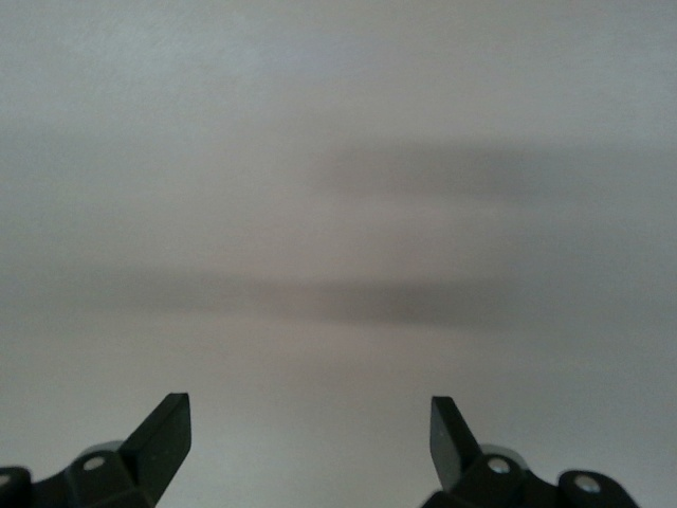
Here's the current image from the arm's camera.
pixel (0,355) camera depth: 12.4 inches
pixel (311,106) / pixel (131,381) distance: 9.9 inches
pixel (334,471) or pixel (286,143) farther away: pixel (334,471)
camera-to-pixel (131,381) distance: 12.7 inches
distance camera to pixel (311,106): 9.9 inches
real distance pixel (334,471) to pixel (244,206): 9.4 inches
camera-to-pixel (244,206) distance: 10.7 inches
pixel (133,241) to pixel (0,355) dist: 6.0 inches
